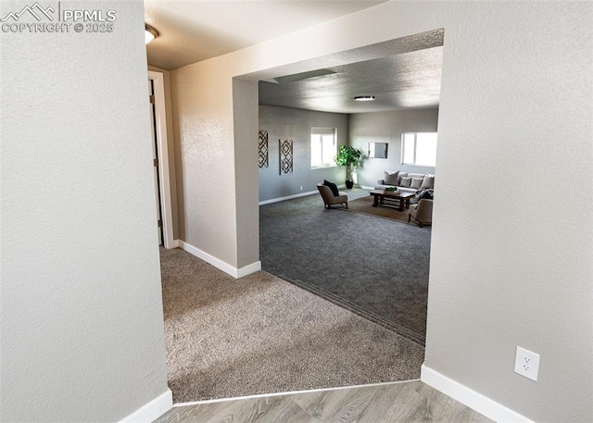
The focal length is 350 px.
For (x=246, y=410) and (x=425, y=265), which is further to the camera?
(x=425, y=265)

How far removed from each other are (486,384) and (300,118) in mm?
8352

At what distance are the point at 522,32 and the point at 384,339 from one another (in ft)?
7.08

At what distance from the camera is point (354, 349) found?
8.57 feet

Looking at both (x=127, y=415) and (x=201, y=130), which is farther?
(x=201, y=130)

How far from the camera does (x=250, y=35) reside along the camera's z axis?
2840 mm

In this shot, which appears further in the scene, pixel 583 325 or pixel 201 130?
pixel 201 130

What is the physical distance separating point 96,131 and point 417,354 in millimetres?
2423

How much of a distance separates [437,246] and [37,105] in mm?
2054

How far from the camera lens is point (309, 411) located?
202 cm

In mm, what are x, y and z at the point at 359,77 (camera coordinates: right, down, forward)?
(843, -1784, 4711)

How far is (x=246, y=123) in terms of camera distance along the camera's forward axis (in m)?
3.73

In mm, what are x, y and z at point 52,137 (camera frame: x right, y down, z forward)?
(-993, -301, 1443)

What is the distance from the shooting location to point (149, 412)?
1.92 metres

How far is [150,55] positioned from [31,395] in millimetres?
3185

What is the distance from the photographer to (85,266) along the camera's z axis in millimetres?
1600

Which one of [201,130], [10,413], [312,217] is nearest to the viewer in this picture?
[10,413]

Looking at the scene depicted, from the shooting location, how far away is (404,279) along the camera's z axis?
4066 millimetres

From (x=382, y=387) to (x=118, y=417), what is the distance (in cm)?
150

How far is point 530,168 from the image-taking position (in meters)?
1.68

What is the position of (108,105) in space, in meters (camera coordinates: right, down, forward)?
(-0.84, -0.48, 1.60)

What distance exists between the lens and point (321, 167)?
10.6 m

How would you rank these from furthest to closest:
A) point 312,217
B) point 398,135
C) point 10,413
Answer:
point 398,135
point 312,217
point 10,413
